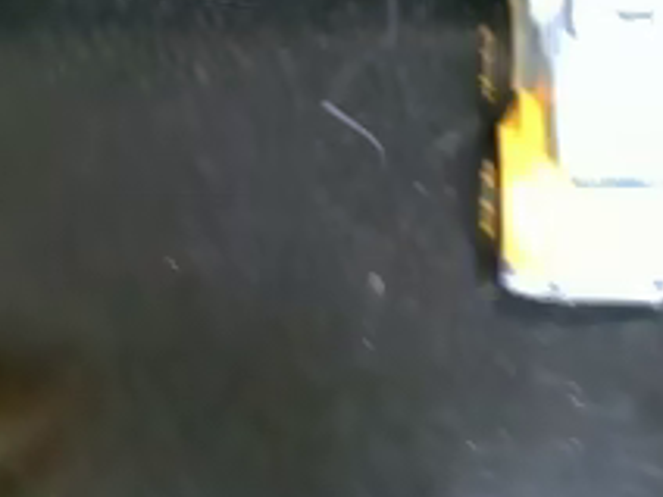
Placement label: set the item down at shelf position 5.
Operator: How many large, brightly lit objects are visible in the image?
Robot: Only one
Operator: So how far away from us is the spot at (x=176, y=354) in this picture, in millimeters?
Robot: 310 mm.
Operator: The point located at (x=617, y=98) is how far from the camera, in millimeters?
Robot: 251 mm.
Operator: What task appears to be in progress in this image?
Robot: The image is too blurred to identify a task with certainty, although the camera appears to be moving over a dark surface.
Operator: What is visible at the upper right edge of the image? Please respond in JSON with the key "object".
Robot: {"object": "a bright white and yellow-orange object with a rounded lower corner, partly out of view"}
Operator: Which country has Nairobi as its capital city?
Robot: Kenya
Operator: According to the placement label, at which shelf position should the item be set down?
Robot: Shelf position 5
